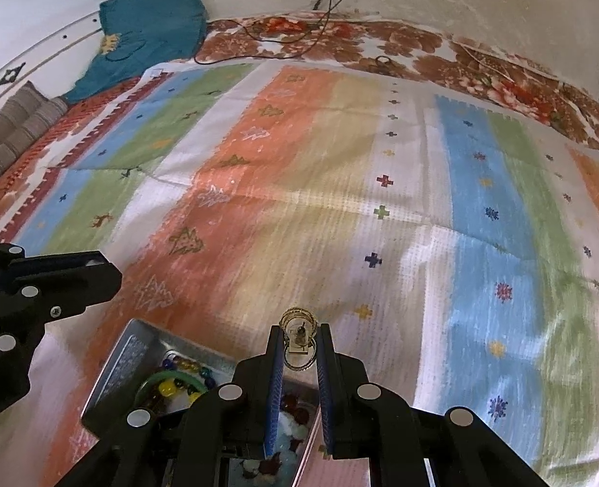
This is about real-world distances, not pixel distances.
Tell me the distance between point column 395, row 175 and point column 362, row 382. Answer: approx. 301 mm
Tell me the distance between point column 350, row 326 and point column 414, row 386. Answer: approx. 72 mm
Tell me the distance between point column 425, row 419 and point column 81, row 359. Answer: approx. 281 mm
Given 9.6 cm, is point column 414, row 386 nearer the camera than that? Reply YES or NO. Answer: NO
